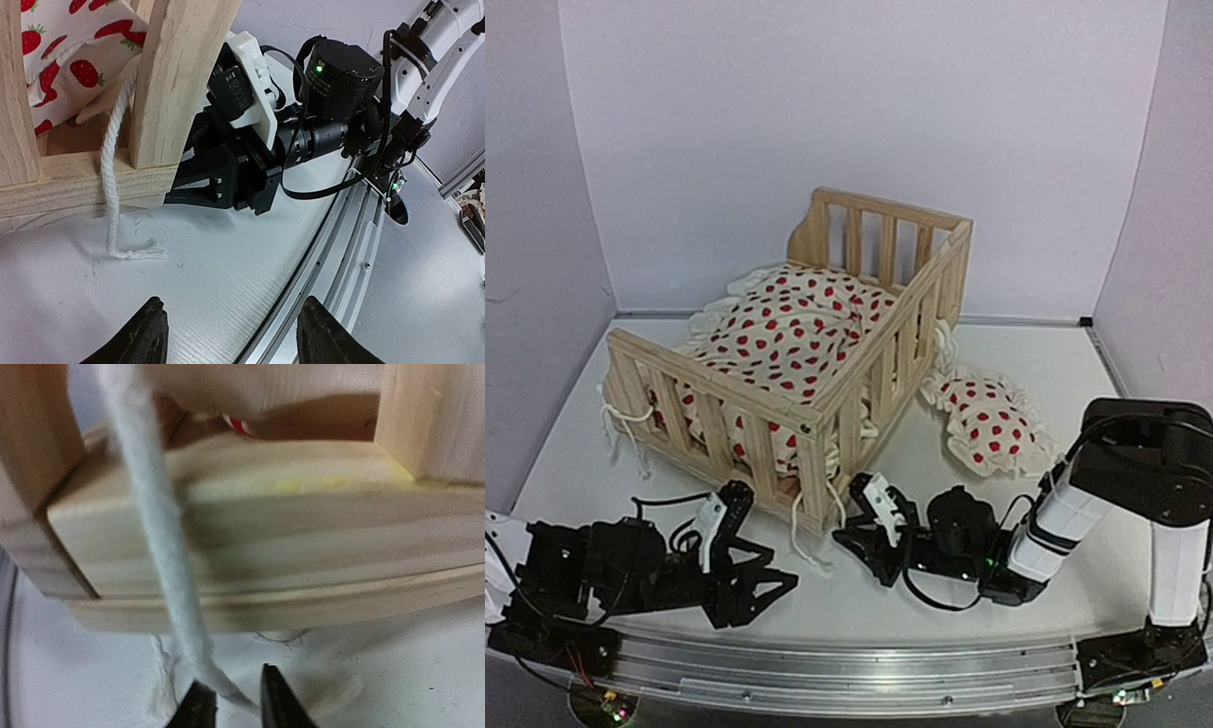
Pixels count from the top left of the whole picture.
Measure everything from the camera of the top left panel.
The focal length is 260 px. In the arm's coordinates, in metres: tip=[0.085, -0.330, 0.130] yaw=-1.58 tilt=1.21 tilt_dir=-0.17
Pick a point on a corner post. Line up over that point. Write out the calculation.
Corner post: at (178, 76)
Spot straight below the gripper: (173, 338)
Gap right in the image: about -0.045 m
Gap up in the image: about 0.061 m
Image right, in the arm's axes = (cos(yaw), sin(yaw)) = (cos(-1.58), sin(-1.58)) = (-0.009, -1.000)
Image up, in the arm's axes = (-sin(yaw), cos(yaw)) = (1.000, -0.009)
Move = gap right * image right + gap up * image up = -0.045 * (-0.009, -1.000) + 0.061 * (1.000, -0.009) = (0.061, 0.044) m
New position = tip + move = (0.085, -0.330) + (0.061, 0.044) = (0.146, -0.286) m
Length of the move = sqrt(0.061^2 + 0.044^2) = 0.075 m
Lined up already (within 0.02 m)? 0.075 >= 0.02, so no
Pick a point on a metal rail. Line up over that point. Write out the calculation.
Metal rail: at (357, 228)
Spot straight below the gripper: (173, 338)
Gap right in the image: about 0.233 m
Gap up in the image: about 0.149 m
Image right, in the arm's axes = (cos(yaw), sin(yaw)) = (cos(-1.58), sin(-1.58)) = (-0.009, -1.000)
Image up, in the arm's axes = (-sin(yaw), cos(yaw)) = (1.000, -0.009)
Move = gap right * image right + gap up * image up = 0.233 * (-0.009, -1.000) + 0.149 * (1.000, -0.009) = (0.147, -0.234) m
New position = tip + move = (0.085, -0.330) + (0.147, -0.234) = (0.232, -0.564) m
Length of the move = sqrt(0.147^2 + (-0.234)^2) = 0.276 m
Lined up already (within 0.02 m)? 0.276 >= 0.02, so no
